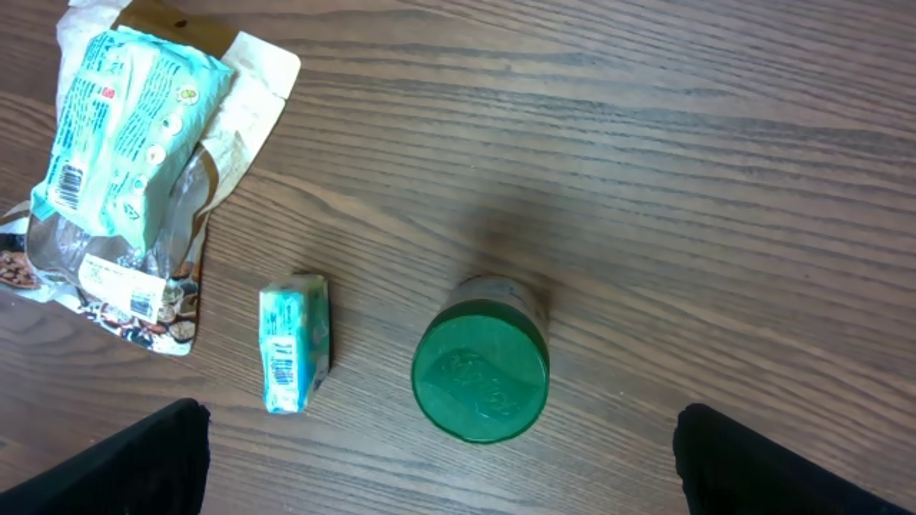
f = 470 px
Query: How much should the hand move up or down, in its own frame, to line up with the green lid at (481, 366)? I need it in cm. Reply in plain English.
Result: The up/down offset of the green lid at (481, 366) from the tool axis, in gripper coordinates, is 6.6 centimetres down.
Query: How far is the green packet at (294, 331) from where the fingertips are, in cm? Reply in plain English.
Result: The distance separating the green packet at (294, 331) from the fingertips is 19.5 centimetres.
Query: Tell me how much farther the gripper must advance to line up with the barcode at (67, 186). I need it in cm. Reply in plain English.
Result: To be level with the barcode at (67, 186), the gripper must still advance 18.1 centimetres.
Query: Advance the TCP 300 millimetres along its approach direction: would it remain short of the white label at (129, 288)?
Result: No.
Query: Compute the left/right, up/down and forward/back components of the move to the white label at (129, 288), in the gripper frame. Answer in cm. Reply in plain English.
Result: Measured from the fingertips in the tool frame, the white label at (129, 288) lies 21.2 centimetres left, 7.2 centimetres down and 18.9 centimetres forward.
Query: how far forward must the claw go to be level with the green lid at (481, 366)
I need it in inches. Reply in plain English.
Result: The approach depth from the fingertips to the green lid at (481, 366) is about 4.1 inches.
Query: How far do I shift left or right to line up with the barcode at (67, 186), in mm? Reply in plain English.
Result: Laterally, the barcode at (67, 186) lies away from the gripper tips by 221 millimetres left.
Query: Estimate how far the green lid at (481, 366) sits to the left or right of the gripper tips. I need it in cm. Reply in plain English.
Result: Compared with the fingertips, the green lid at (481, 366) sits off to the side by 1.2 centimetres right.
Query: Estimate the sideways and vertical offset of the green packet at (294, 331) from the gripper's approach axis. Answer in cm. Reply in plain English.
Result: To line the gripper up with the green packet at (294, 331) in its own frame, it should move 9.3 centimetres left and 7.9 centimetres down.
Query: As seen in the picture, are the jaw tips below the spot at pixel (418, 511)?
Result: No.
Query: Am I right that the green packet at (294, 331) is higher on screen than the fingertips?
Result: Yes.
